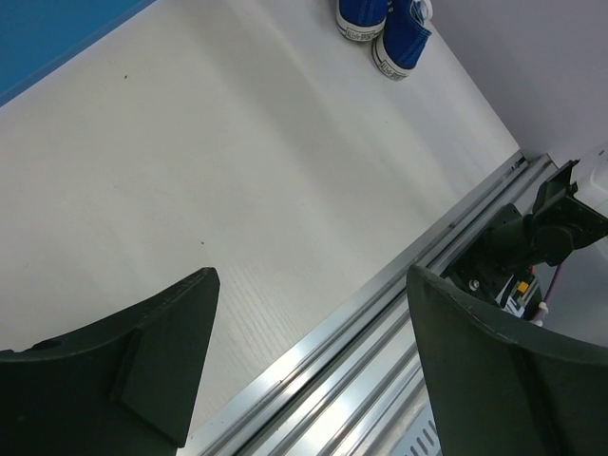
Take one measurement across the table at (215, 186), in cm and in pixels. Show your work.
True size: about 33.3 cm
Endpoints: (92, 45), (327, 316)
Size in the image = sqrt((327 - 92)^2 + (316 - 45)^2) = 359 px
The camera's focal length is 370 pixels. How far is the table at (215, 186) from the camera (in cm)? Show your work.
Distance from the camera = focal length * true size / size in the image = 370 * 33.3 / 359 = 34.3 cm
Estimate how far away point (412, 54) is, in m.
0.506
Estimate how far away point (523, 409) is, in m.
0.066
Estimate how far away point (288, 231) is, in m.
0.367
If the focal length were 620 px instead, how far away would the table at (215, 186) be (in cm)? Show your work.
Distance from the camera = focal length * true size / size in the image = 620 * 33.3 / 359 = 57.5 cm
